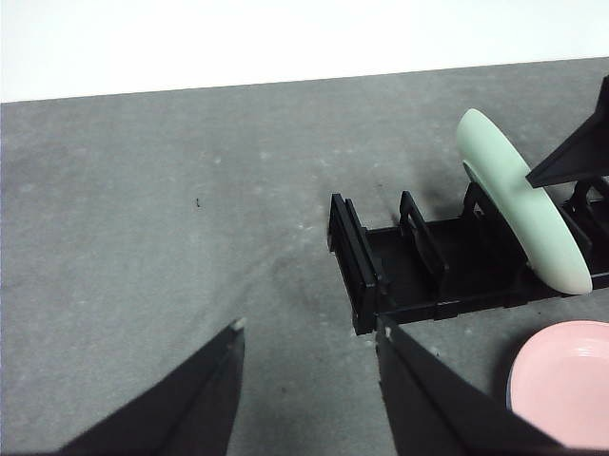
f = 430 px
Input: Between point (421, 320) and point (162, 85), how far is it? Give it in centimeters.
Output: The distance is about 56.8 centimeters.
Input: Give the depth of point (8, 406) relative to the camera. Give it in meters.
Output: Depth: 0.363 meters.
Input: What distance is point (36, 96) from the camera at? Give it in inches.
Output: It's roughly 27.4 inches from the lens.
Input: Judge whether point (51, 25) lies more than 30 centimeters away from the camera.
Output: Yes
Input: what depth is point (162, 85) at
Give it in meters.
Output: 0.722 meters from the camera.
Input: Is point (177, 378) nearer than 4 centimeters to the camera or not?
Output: No
